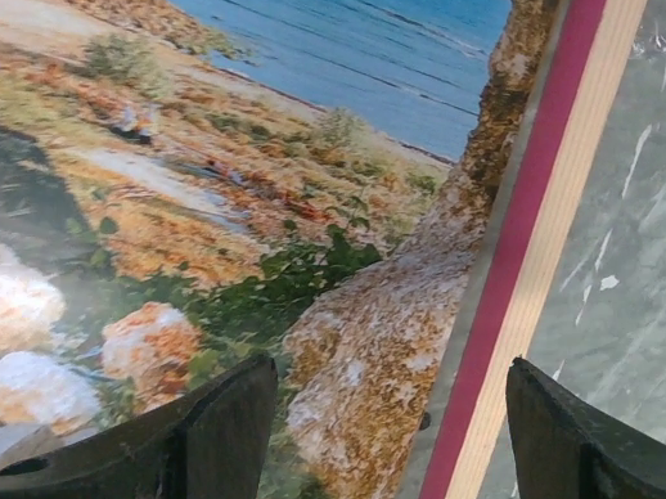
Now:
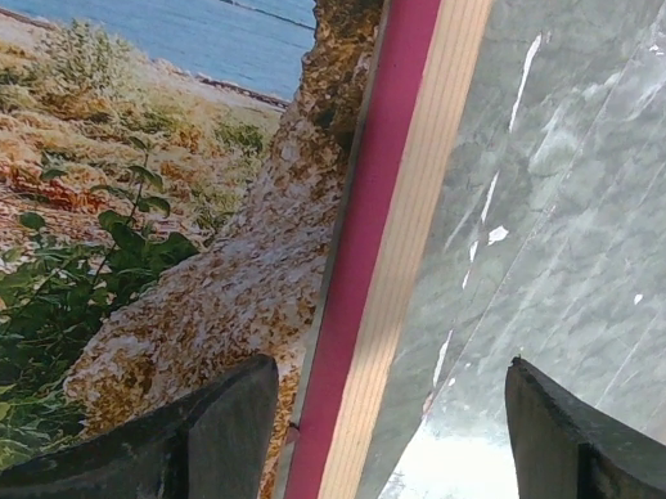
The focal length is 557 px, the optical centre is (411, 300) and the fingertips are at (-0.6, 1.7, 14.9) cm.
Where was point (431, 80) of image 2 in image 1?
[564, 154]
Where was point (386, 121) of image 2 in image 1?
[522, 179]
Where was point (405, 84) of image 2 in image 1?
[544, 155]
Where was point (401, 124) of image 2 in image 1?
[539, 184]
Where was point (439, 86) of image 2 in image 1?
[569, 159]
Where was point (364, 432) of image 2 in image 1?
[490, 436]
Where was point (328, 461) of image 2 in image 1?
[460, 457]
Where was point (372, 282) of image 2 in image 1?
[508, 304]
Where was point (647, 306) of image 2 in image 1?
out of view
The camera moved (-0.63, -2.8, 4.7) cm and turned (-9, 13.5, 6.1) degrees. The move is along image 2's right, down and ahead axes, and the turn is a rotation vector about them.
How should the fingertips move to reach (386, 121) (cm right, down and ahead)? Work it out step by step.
Match in image 1: (522, 179)
Lens distortion: small
With the camera's turn undone = (522, 179) rotated by (9, -13.5, -6.1) degrees = (373, 81)
Disparity in y = 81 - 121 = -40 px
Pixels from centre = 81 - 300 = -219 px
Depth = (focal length * move down - pixels from centre * move ahead) / disparity = (557 * (-2.8) - (-219) * 4.7) / (-40) = (-1559.6 - (-1029.3)) / (-40) = -530.3 / (-40) = 13.3 cm
Right of the camera = (x - centre x) * depth / focal length = (386 - 411) * 13.3 / 557 = -0.6 cm
Down from the camera = (y - centre y) * depth / focal length = (121 - 300) * 13.3 / 557 = -4.3 cm
Offset = (right, down, depth) - fingertips = (-0.6, -4.3, 13.3) - (-0.6, 1.7, 14.9) = (0.0, -6.0, -1.6) cm
Is that point where the fingertips would close? no
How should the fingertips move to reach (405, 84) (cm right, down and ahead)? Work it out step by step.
Match in image 1: (544, 155)
Lens distortion: small
With the camera's turn undone = (544, 155) rotated by (9, -13.5, -6.1) degrees = (393, 55)
Disparity in y = 55 - 84 = -29 px
Pixels from centre = 55 - 300 = -245 px
Depth = (focal length * move down - pixels from centre * move ahead) / disparity = (557 * (-2.8) - (-245) * 4.7) / (-29) = (-1559.6 - (-1151.5)) / (-29) = -408.1 / (-29) = 14.1 cm
Right of the camera = (x - centre x) * depth / focal length = (405 - 411) * 14.1 / 557 = -0.2 cm
Down from the camera = (y - centre y) * depth / focal length = (84 - 300) * 14.1 / 557 = -5.5 cm
Offset = (right, down, depth) - fingertips = (-0.2, -5.5, 14.1) - (-0.6, 1.7, 14.9) = (0.4, -7.2, -0.8) cm
Is that point where the fingertips would close? no
